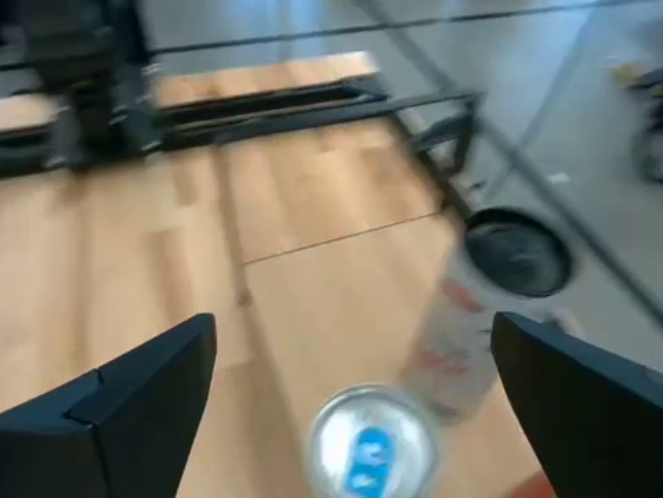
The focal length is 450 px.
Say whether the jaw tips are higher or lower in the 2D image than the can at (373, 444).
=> In the 2D image, the jaw tips appear higher than the can at (373, 444).
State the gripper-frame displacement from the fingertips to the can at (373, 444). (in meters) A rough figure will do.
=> Travel 0.01 m right, 0.07 m down and 0.04 m forward.
